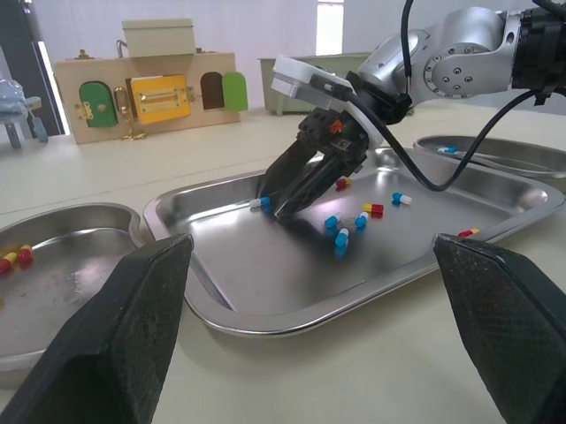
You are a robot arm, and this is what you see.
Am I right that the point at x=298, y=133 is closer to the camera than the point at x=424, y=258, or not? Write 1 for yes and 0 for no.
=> 0
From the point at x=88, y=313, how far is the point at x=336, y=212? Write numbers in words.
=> Twenty-six centimetres.
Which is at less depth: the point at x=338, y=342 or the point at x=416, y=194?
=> The point at x=338, y=342.
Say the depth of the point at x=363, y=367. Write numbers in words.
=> Sixteen centimetres.
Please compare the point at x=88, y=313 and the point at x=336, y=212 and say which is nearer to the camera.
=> The point at x=88, y=313.
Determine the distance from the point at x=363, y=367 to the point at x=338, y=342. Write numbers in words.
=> Two centimetres.
